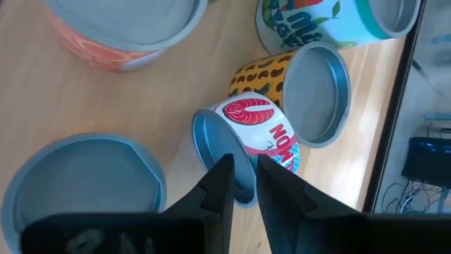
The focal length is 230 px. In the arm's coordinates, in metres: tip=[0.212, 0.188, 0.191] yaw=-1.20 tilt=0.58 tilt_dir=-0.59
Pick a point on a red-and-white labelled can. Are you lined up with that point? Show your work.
Red-and-white labelled can: at (262, 134)
Spot straight below the gripper: (205, 151)
Gap right in the image ≈ 0.012 m
Gap up in the image ≈ 0.014 m
Image right, in the arm's axes = (cos(yaw), sin(yaw)) = (cos(-1.20), sin(-1.20)) = (0.362, -0.932)
Image up, in the arm's axes = (-sin(yaw), cos(yaw)) = (0.932, 0.362)
Move = gap right · image right + gap up · image up = 0.012 · (0.362, -0.932) + 0.014 · (0.932, 0.362) = (0.017, -0.006) m
Target = tip + move = (0.212, 0.188) + (0.017, -0.006) = (0.229, 0.182) m
Length of the move = √(0.017² + (-0.006)²) = 0.018 m
Lined up (within 0.02 m)? 0.018 < 0.02, so yes
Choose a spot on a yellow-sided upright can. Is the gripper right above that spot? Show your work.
Yellow-sided upright can: at (316, 95)
Spot straight below the gripper: (205, 151)
Gap right in the image ≈ 0.066 m
Gap up in the image ≈ 0.038 m
Image right, in the arm's axes = (cos(yaw), sin(yaw)) = (cos(-1.20), sin(-1.20)) = (0.362, -0.932)
Image up, in the arm's axes = (-sin(yaw), cos(yaw)) = (0.932, 0.362)
Move = gap right · image right + gap up · image up = 0.066 · (0.362, -0.932) + 0.038 · (0.932, 0.362) = (0.059, -0.048) m
Target = tip + move = (0.212, 0.188) + (0.059, -0.048) = (0.271, 0.140) m
Length of the move = √(0.059² + (-0.048)²) = 0.076 m
Lined up (within 0.02 m)? 0.076 ≥ 0.02, so no
